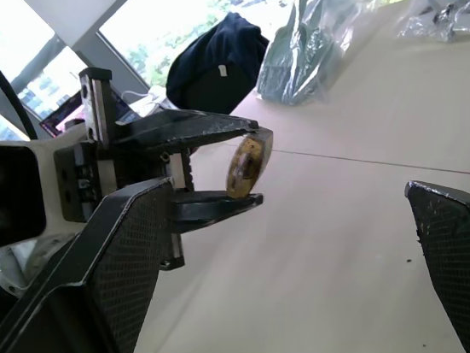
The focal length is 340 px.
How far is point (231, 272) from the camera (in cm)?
34.2
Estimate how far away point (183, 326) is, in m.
0.331
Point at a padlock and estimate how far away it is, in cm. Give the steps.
Pixel: (247, 164)
Opposite edges: (230, 196), (266, 129)
Apparent span = √((266 - 230)² + (196 - 129)²) = 76 px
Actual span ≈ 3.0 cm
Distance = focal length · actual span / apparent span = 340 · 3.0 / 76 = 13.4 cm
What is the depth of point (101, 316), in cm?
5.8
